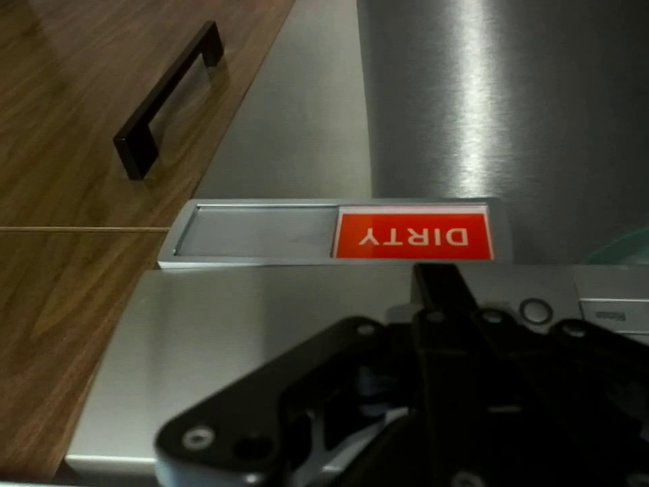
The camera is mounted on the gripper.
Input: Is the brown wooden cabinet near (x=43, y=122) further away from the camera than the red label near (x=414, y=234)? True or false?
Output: true
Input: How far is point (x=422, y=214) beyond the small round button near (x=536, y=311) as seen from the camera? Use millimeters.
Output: 62 mm
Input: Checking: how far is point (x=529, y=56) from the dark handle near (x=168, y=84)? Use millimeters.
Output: 299 mm
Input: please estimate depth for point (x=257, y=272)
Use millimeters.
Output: 242 mm
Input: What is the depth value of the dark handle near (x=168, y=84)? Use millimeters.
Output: 409 mm
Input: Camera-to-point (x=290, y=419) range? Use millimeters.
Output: 94 mm
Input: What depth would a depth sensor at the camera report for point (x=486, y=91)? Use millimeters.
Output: 373 mm
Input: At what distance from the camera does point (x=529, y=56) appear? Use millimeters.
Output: 409 mm
